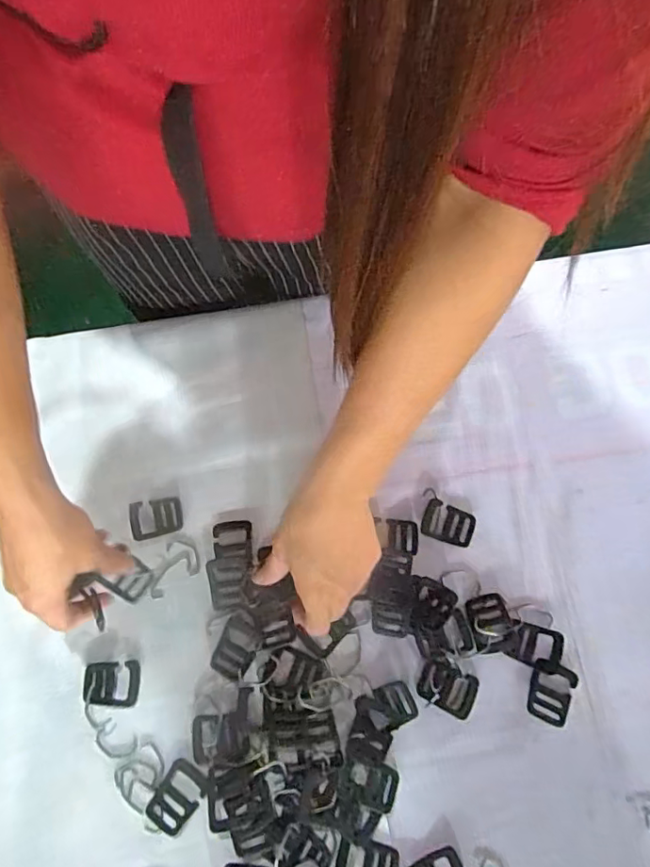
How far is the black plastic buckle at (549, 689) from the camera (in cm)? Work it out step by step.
Opposite edges: (559, 663), (541, 721)
Actual span ≈ 4.6 cm
Span in the image = √((559 - 541)² + (721 - 663)²) = 61 px
Focal length ≈ 540 px
Depth = focal length × actual span / span in the image = 540 × 4.6 / 61 = 40.7 cm
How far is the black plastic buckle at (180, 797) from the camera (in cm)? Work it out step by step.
Opposite edges: (197, 767), (156, 828)
Actual span ≈ 5.4 cm
Span in the image = √((197 - 156)² + (828 - 767)²) = 73 px
Depth = focal length × actual span / span in the image = 540 × 5.4 / 73 = 39.9 cm
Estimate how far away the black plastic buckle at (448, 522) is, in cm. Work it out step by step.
Opposite edges: (422, 514), (473, 533)
Actual span ≈ 4.6 cm
Span in the image = √((473 - 422)² + (533 - 514)²) = 54 px
Depth = focal length × actual span / span in the image = 540 × 4.6 / 54 = 46.0 cm
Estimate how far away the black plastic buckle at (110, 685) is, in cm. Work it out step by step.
Opposite edges: (83, 684), (140, 684)
Actual span ≈ 4.4 cm
Span in the image = 140 - 83 = 57 px
Depth = focal length × actual span / span in the image = 540 × 4.4 / 57 = 41.7 cm
